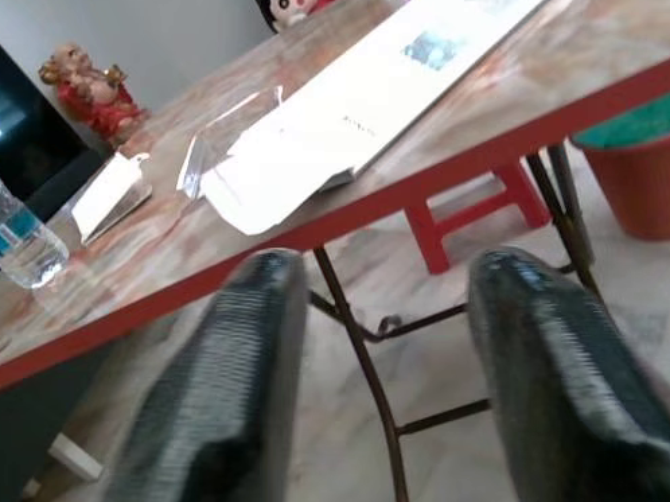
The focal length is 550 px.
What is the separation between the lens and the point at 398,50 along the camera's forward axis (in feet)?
1.299

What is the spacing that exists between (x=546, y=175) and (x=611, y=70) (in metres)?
0.488

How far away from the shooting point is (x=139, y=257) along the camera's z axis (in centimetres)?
43.6

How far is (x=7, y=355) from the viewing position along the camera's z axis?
428mm

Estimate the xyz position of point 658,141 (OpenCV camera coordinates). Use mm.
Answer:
(571, -192, 936)

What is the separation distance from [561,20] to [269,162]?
0.217 metres

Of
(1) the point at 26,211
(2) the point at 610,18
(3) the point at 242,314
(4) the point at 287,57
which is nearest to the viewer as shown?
(3) the point at 242,314

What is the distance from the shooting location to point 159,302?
0.367 m

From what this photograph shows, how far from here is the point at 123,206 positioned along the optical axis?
58.1 centimetres

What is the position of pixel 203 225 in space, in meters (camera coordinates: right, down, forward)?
(-0.097, -0.019, 0.409)

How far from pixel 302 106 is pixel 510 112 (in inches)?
6.03

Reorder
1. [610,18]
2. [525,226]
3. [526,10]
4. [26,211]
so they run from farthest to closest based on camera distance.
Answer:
[525,226] → [26,211] → [526,10] → [610,18]

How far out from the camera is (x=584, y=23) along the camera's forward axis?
33.5cm

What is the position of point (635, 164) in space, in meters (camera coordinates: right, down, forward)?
(0.555, -0.158, 0.982)

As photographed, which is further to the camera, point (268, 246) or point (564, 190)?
point (564, 190)

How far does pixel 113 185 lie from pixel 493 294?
0.584 meters

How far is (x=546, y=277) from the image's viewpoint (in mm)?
81

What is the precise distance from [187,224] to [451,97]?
22.2 centimetres

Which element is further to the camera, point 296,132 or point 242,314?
point 296,132

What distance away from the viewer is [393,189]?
304 mm

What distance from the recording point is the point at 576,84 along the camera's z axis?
28.0cm

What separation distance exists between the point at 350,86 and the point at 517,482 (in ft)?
1.131

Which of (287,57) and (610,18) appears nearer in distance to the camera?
(610,18)
